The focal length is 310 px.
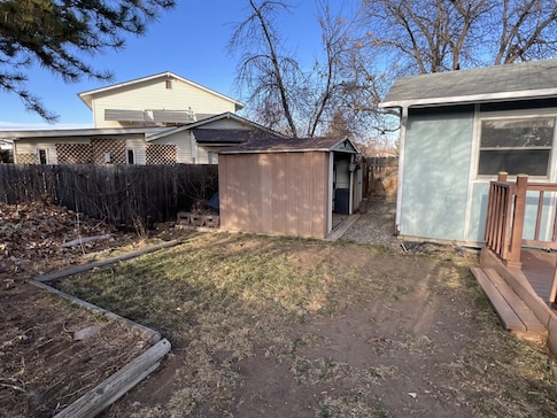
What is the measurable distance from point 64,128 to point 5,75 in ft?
41.2

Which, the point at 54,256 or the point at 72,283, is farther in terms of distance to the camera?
the point at 54,256

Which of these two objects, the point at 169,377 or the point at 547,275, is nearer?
the point at 169,377

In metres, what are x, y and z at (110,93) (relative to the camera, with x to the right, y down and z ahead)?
(-10.26, -7.04, 18.30)

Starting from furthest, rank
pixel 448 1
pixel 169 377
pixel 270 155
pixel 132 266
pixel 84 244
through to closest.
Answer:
pixel 448 1 > pixel 270 155 > pixel 84 244 > pixel 132 266 > pixel 169 377

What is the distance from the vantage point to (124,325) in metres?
2.95

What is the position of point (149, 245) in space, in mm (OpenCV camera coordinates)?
(-2578, 717, 6086)

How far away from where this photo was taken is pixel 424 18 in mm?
14258

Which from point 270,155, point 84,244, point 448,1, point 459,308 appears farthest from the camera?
point 448,1

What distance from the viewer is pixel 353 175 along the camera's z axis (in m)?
9.64

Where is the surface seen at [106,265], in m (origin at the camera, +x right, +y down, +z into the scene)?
(-2.77, 0.91, 4.86)

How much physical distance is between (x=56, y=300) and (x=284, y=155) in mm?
4747

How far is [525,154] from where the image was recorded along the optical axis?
213 inches

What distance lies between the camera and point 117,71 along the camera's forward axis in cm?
367

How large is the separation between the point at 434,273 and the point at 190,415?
3.96 metres

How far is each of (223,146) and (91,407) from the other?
12.5 metres

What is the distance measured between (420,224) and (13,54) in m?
6.79

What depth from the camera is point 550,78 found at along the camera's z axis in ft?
17.6

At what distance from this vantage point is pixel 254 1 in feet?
40.3

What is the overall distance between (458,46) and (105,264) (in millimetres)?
16540

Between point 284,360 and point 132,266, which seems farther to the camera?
point 132,266

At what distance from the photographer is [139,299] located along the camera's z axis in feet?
12.0

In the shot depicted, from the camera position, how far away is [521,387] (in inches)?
91.1
